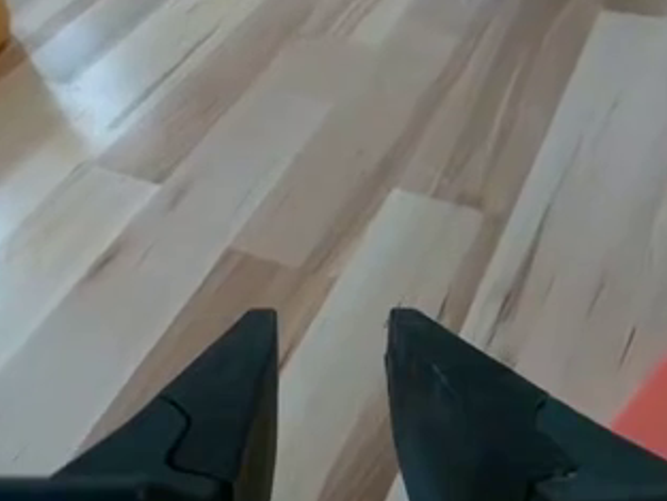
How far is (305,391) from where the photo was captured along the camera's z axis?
208 millimetres

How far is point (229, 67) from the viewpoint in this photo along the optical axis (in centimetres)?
32.7

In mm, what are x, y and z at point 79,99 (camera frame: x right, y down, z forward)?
(-123, -74, 324)

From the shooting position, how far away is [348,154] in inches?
10.89

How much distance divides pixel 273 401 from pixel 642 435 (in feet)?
0.409

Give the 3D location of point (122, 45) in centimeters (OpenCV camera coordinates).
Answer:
(-11.1, -10.8, 35.2)

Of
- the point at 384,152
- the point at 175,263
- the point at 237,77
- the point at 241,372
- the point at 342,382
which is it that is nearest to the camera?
the point at 241,372

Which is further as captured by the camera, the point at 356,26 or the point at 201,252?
the point at 356,26

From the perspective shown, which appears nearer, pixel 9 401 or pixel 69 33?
pixel 9 401

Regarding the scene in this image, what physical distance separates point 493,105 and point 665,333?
0.118 m

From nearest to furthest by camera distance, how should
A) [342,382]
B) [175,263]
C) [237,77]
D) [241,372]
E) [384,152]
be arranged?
[241,372] → [342,382] → [175,263] → [384,152] → [237,77]

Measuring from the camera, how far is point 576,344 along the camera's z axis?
211mm

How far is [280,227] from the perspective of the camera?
0.832 feet

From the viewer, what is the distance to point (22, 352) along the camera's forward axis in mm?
226

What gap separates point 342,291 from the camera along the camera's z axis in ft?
0.759

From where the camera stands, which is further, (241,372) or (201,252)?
(201,252)

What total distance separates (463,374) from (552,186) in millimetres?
185

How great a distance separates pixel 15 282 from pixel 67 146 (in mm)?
78

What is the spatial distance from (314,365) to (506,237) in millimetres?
80

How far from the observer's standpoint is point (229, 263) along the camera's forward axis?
24.5 centimetres

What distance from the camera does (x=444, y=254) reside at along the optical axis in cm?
23.8

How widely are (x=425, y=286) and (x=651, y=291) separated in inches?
2.68

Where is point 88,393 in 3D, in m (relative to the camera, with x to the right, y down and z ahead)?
(-0.077, 0.045, 0.214)
